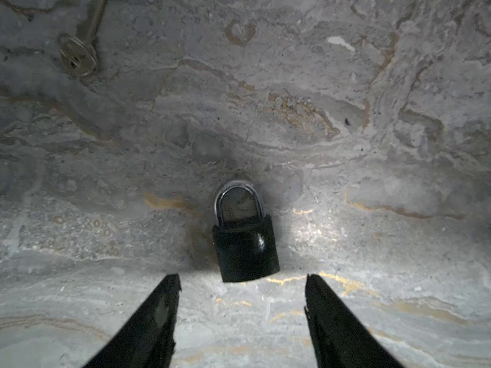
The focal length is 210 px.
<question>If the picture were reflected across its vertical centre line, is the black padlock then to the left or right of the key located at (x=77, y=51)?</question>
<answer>Left</answer>
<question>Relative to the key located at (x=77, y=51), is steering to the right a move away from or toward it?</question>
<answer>Away from</answer>
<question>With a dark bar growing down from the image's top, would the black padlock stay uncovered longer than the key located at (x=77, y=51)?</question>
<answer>Yes</answer>
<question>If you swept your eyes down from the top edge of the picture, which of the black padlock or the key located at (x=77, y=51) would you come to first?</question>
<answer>The key</answer>
